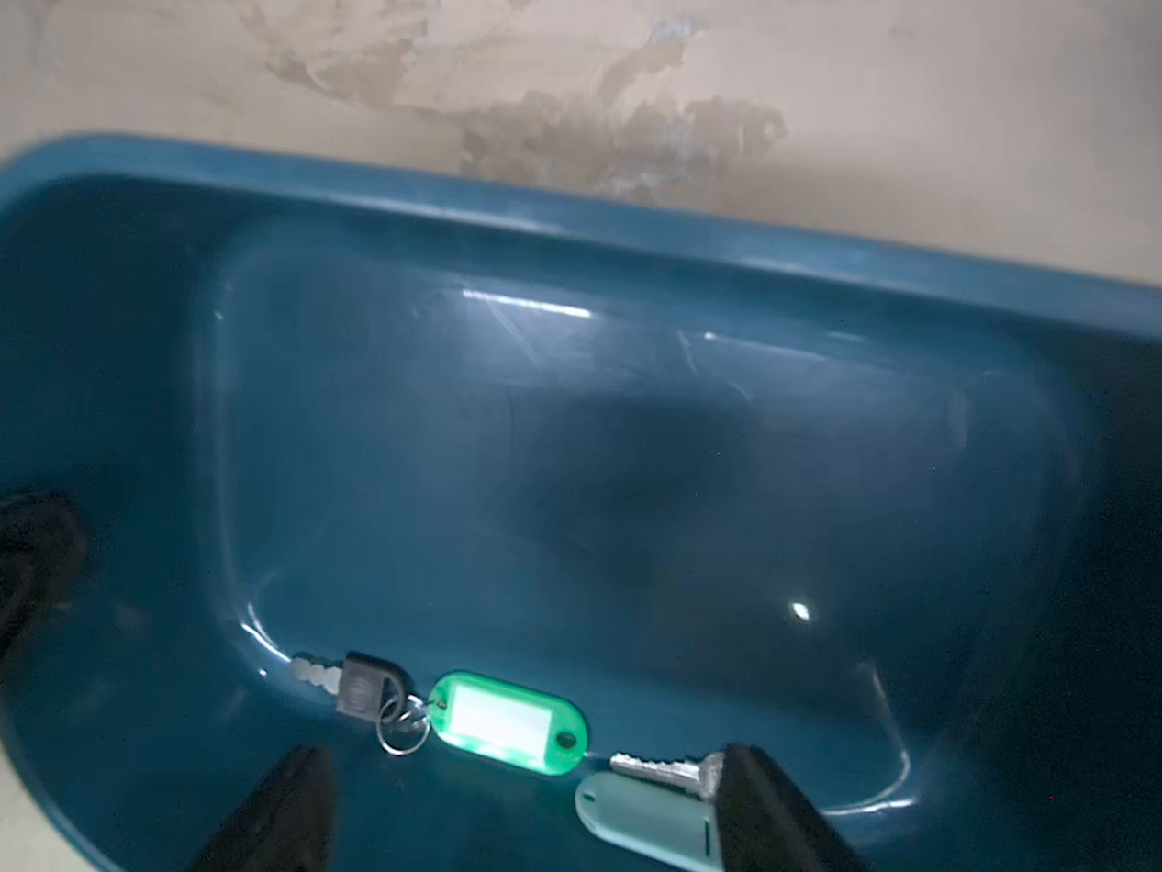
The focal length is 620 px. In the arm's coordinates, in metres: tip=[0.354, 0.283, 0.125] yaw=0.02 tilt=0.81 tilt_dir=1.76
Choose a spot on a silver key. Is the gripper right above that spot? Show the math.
Silver key: at (691, 776)
Where the gripper would land: (581, 732)
Gap right in the image ~ 0.031 m
Gap up in the image ~ -0.011 m
Image right, in the arm's axes = (cos(yaw), sin(yaw)) = (cos(0.02), sin(0.02)) = (1.000, 0.020)
Image up, in the arm's axes = (-sin(yaw), cos(yaw)) = (-0.020, 1.000)
Move = gap right * image right + gap up * image up = 0.031 * (1.000, 0.020) + (-0.011) * (-0.020, 1.000) = (0.031, -0.010) m
Goal = tip + move = (0.354, 0.283) + (0.031, -0.010) = (0.385, 0.273) m
Length of the move = sqrt(0.031**2 + (-0.010)**2) = 0.033 m
Lined up (within 0.02 m)? 0.033 >= 0.02, so no
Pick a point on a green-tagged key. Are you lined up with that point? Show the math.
Green-tagged key: at (519, 726)
Where the gripper would land: (581, 732)
Gap right in the image ~ -0.018 m
Gap up in the image ~ 0.001 m
Image right, in the arm's axes = (cos(yaw), sin(yaw)) = (cos(0.02), sin(0.02)) = (1.000, 0.020)
Image up, in the arm's axes = (-sin(yaw), cos(yaw)) = (-0.020, 1.000)
Move = gap right * image right + gap up * image up = -0.018 * (1.000, 0.020) + 0.001 * (-0.020, 1.000) = (-0.018, 0.001) m
Goal = tip + move = (0.354, 0.283) + (-0.018, 0.001) = (0.336, 0.284) m
Length of the move = sqrt((-0.018)**2 + 0.001**2) = 0.018 m
Lined up (within 0.02 m)? 0.018 < 0.02, so yes
